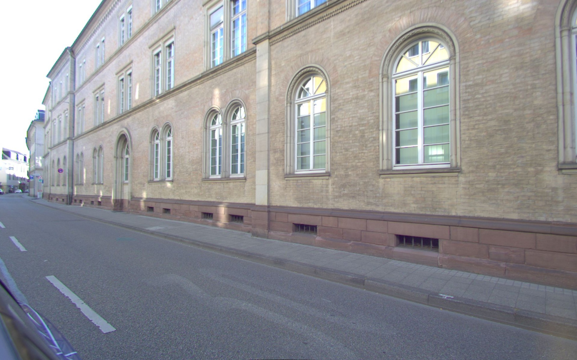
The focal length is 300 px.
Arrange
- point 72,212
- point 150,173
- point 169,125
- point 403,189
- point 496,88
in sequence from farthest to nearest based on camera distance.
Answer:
point 72,212 → point 150,173 → point 169,125 → point 403,189 → point 496,88

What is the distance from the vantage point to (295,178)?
8.12m

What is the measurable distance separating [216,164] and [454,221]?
859cm

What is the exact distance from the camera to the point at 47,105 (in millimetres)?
41859

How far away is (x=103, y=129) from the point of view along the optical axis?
21476mm

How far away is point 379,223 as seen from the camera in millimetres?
6361

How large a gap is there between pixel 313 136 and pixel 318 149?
57 cm

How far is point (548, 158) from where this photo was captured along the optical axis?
4586 millimetres

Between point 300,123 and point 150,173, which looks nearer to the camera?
point 300,123

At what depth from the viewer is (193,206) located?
1228 cm

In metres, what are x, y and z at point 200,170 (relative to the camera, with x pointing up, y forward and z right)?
(0.32, 12.14, -3.38)

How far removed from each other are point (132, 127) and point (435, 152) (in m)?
16.6

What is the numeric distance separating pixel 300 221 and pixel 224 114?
17.6 feet

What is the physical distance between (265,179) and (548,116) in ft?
20.9

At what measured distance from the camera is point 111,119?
19866mm

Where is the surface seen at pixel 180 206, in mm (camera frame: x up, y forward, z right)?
(-1175, 13048, -4499)

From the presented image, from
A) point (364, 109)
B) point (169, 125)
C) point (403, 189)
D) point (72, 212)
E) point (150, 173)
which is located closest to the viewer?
point (403, 189)

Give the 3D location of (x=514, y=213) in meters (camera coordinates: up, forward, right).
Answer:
(-0.55, 4.87, 3.73)

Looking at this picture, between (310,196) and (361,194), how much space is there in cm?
147

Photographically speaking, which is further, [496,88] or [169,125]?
[169,125]

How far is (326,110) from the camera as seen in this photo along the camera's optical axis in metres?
7.79

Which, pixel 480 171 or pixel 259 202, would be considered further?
pixel 259 202

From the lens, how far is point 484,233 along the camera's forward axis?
16.6ft
